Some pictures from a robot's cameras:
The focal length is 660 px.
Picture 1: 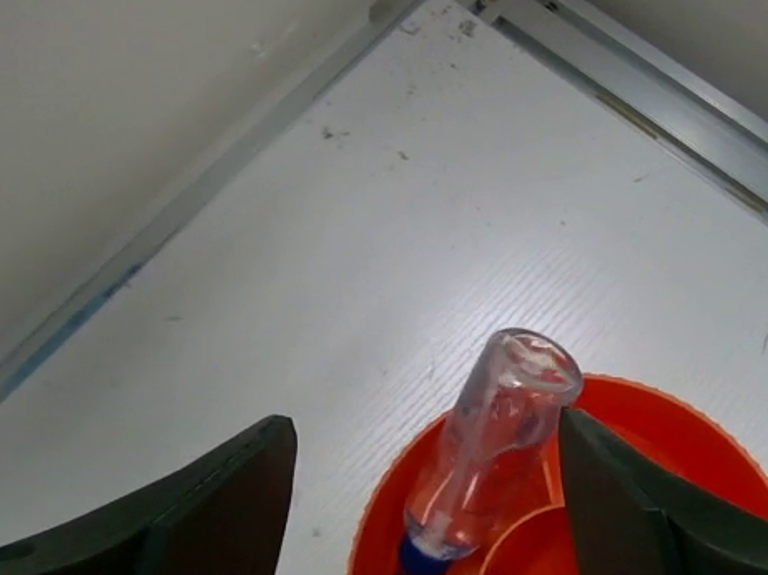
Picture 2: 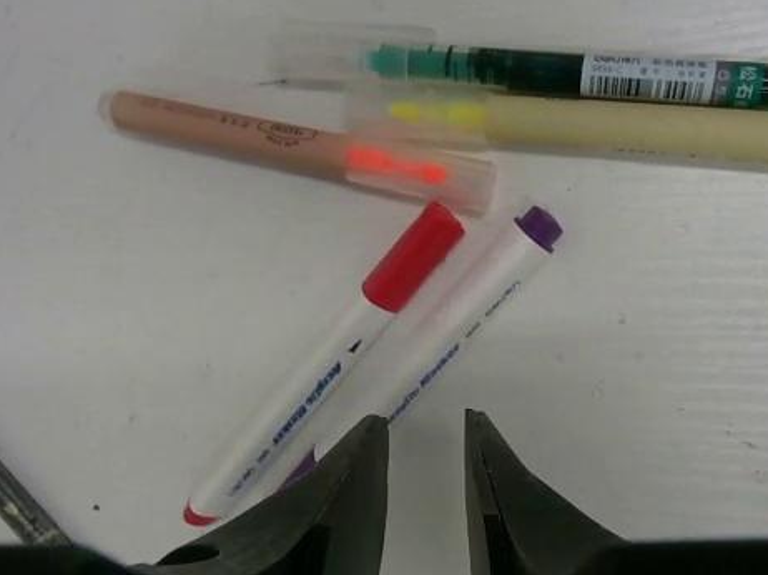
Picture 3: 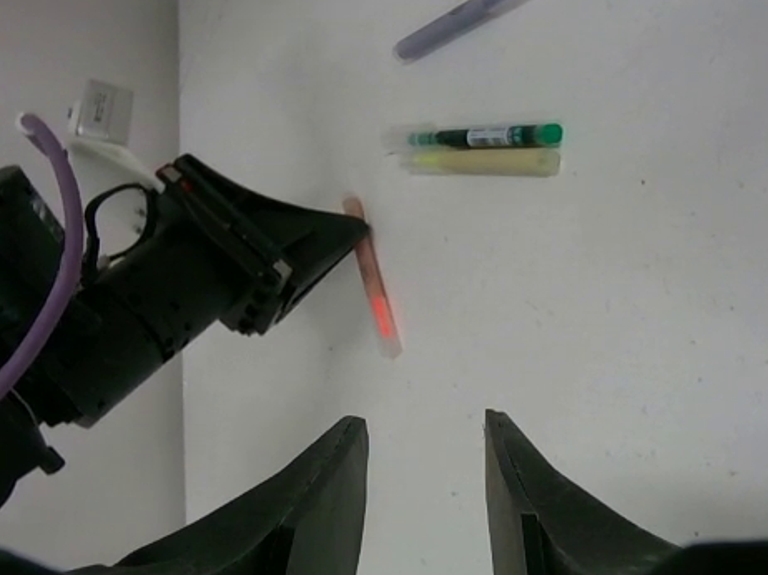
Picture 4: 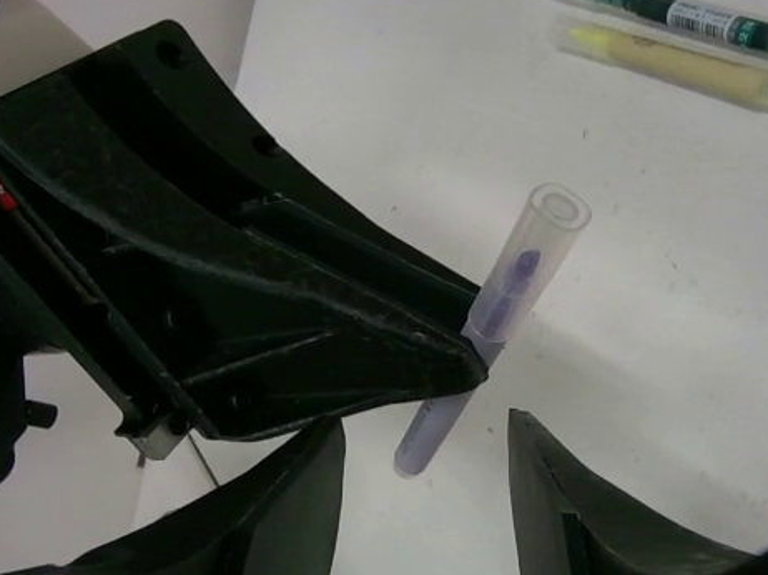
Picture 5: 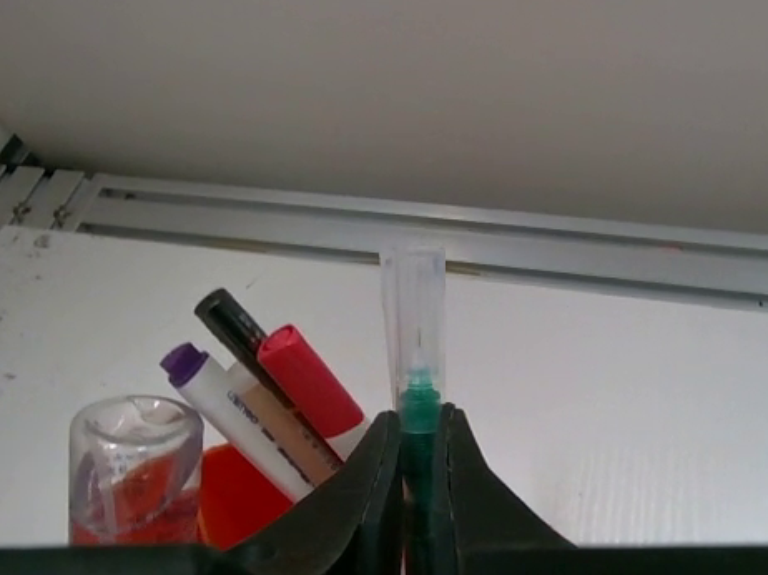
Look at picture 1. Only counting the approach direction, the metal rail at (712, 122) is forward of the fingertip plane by 25.5 centimeters.
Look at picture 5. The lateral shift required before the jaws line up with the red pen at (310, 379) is 2.8 centimeters to the left.
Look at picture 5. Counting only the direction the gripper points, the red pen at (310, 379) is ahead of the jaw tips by 1.5 centimeters.
